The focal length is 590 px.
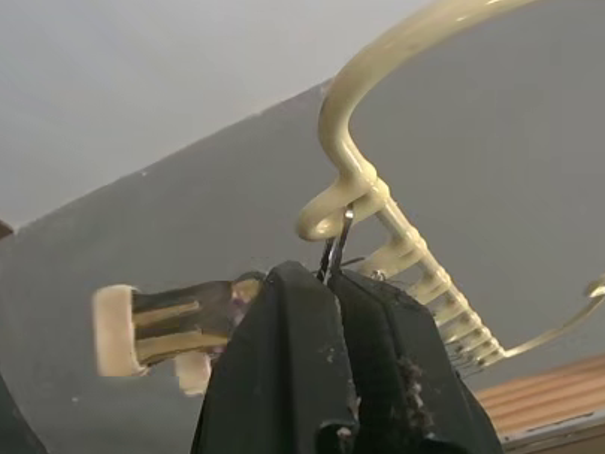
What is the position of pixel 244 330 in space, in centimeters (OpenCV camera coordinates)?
(-0.8, 1.3, 7.5)

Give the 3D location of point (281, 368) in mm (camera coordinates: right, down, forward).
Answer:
(-2, 16, 66)

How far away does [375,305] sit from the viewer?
8.0cm

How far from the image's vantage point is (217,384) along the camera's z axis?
0.236 ft

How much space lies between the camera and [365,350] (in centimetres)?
7.4

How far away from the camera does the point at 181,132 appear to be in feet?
3.013

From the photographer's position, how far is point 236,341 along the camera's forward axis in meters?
0.075

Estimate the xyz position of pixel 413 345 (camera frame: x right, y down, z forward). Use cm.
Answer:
(1.4, 1.5, 7.5)

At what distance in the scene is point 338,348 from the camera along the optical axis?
70 mm

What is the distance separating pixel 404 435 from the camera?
0.064 metres

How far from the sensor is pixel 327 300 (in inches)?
3.02

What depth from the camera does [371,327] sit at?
0.077m
